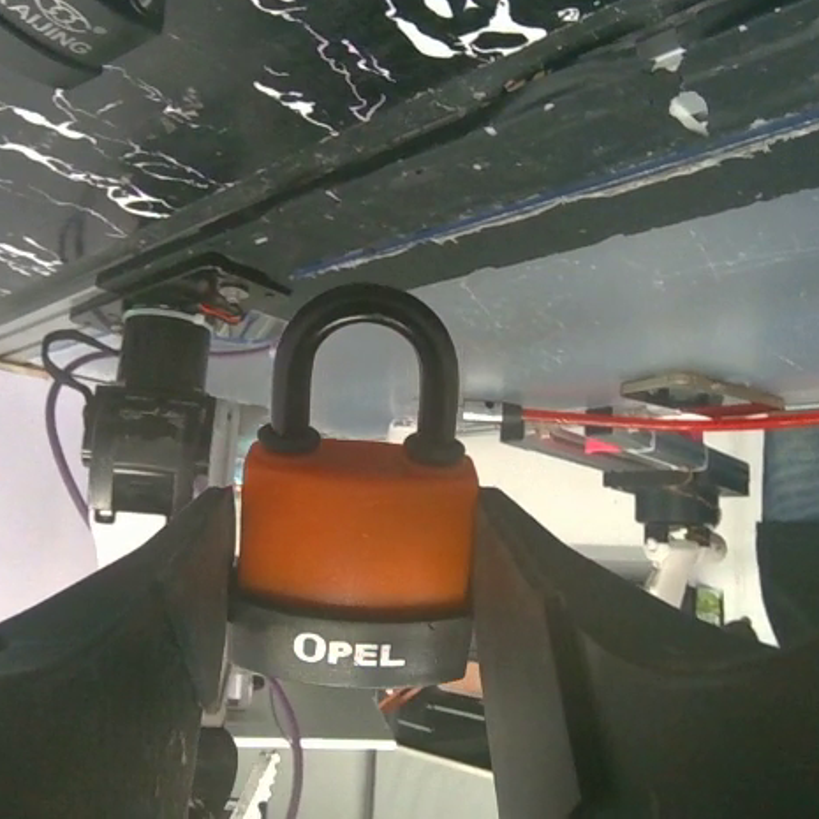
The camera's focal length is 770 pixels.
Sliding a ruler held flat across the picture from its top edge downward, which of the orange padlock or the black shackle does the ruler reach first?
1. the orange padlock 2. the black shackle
2.
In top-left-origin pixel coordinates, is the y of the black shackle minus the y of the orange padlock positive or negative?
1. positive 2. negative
2.
